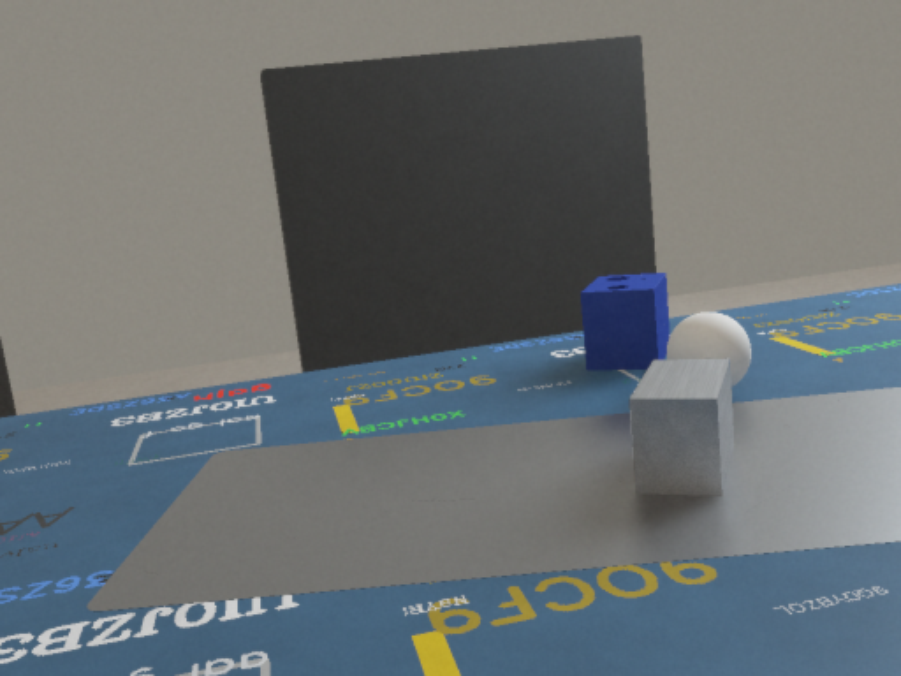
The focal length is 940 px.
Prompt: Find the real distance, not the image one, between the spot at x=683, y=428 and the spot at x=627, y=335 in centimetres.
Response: 26

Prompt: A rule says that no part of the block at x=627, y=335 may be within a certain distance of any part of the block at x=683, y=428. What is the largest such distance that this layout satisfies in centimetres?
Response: 17

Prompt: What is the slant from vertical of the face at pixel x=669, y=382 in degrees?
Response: 90

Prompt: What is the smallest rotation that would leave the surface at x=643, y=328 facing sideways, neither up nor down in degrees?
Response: 0

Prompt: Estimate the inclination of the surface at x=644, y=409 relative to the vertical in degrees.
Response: 0

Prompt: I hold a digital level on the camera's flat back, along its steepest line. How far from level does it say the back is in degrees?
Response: 79

